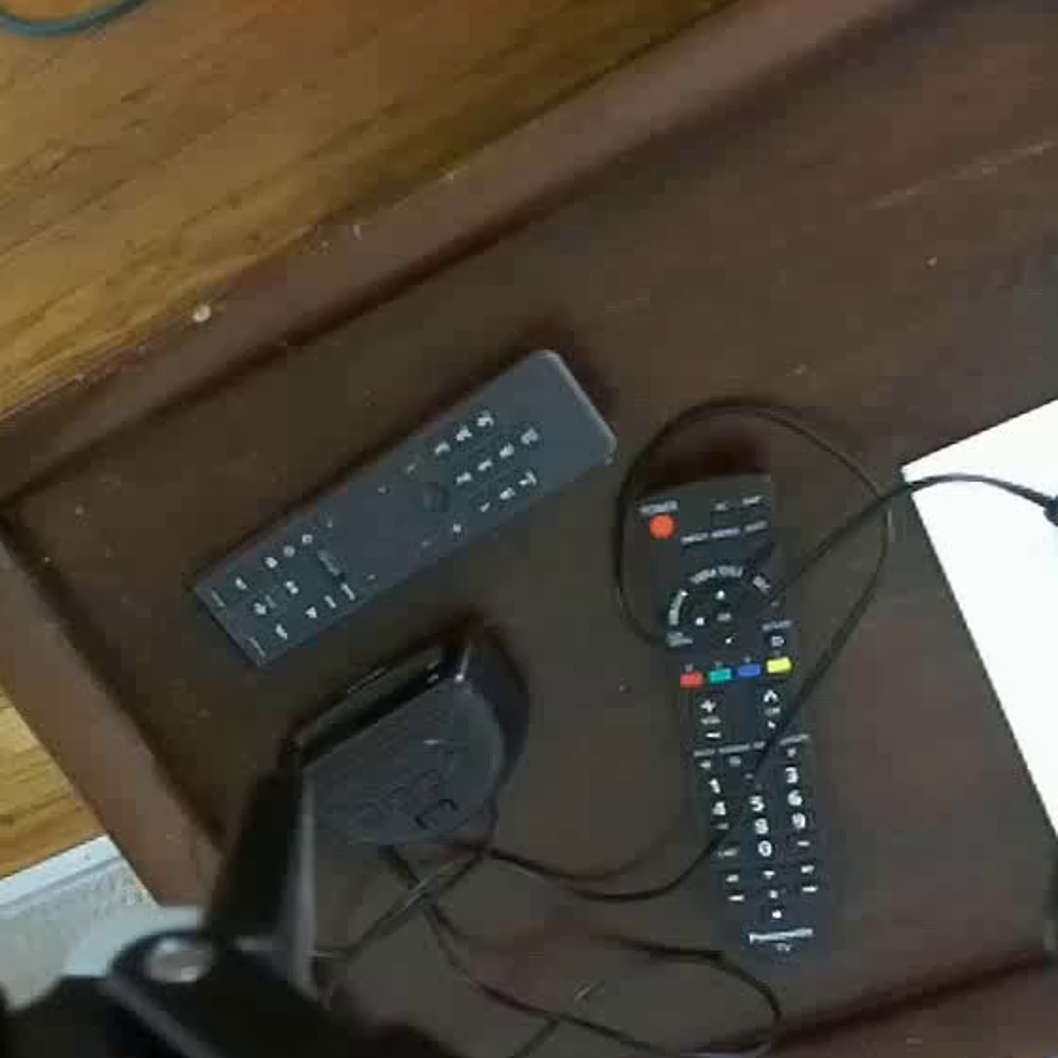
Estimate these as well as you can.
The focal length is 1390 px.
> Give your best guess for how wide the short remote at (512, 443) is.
4.5 cm
